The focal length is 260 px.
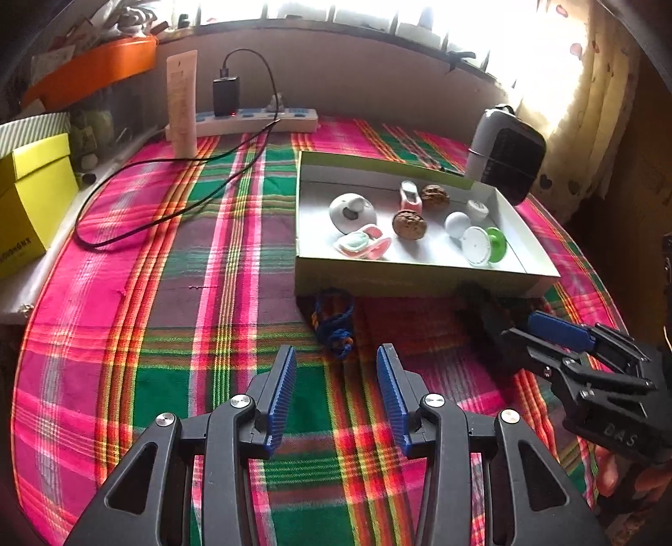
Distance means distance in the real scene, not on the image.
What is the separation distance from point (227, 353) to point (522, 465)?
143mm

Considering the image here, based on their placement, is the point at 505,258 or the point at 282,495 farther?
the point at 505,258

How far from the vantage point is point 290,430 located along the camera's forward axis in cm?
11.3

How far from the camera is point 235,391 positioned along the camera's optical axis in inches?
4.71

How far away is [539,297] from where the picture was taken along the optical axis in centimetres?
19.9

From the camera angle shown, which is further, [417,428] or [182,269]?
[182,269]

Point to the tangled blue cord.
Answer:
[333,323]

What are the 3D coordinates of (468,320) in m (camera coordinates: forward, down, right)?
(0.171, 0.026, 0.097)

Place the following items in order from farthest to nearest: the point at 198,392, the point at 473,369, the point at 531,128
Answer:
the point at 531,128
the point at 473,369
the point at 198,392

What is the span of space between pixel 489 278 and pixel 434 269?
0.173 ft

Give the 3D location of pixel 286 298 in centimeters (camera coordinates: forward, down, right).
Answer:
(16.0, 0.8, -3.1)

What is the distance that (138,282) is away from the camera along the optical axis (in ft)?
0.484

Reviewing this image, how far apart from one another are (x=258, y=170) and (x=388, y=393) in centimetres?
25.9

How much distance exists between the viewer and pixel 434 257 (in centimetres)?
20.6

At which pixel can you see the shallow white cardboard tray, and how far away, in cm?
(420, 279), 15.6 cm

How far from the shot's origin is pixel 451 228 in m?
0.220

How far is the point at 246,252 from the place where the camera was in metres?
0.180

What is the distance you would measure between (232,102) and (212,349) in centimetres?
38.9

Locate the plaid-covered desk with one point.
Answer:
[167, 268]

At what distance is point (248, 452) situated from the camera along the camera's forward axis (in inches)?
2.49
